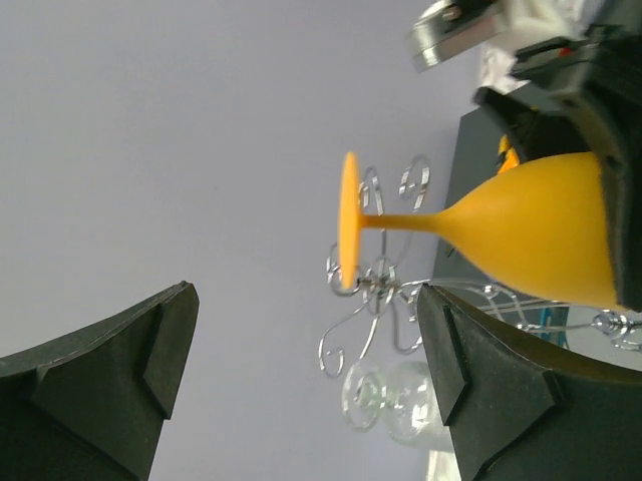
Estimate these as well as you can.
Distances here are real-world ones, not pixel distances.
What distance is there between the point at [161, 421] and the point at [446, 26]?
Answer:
Around 20.2 cm.
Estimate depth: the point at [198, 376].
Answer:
Maybe 67.8 cm.
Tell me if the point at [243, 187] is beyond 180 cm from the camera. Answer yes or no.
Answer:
no
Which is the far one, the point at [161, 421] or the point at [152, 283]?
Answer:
The point at [152, 283] is more distant.
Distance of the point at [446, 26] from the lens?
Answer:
It's 18.4 cm away.
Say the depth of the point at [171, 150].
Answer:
The camera is 68.5 cm from the point at [171, 150].
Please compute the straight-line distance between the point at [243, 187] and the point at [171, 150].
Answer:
Roughly 13.9 cm in a straight line.
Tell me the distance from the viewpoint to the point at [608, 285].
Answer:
Estimated at 19.7 cm.
